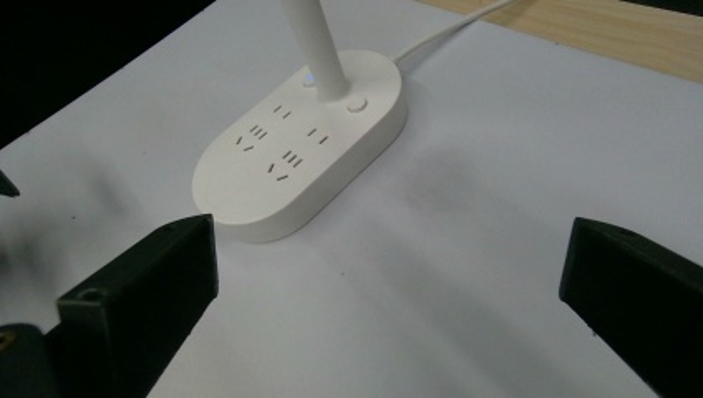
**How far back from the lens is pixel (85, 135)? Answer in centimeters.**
Around 39.2 centimeters.

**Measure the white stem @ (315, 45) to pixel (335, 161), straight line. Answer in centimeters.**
About 7.5 centimeters, straight-line.

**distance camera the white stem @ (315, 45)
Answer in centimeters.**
Estimated at 23.0 centimeters.

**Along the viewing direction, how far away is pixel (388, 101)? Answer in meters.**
0.254 meters, roughly.

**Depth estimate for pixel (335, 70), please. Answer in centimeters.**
Roughly 25.0 centimeters.

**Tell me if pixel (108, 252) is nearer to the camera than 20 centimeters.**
no

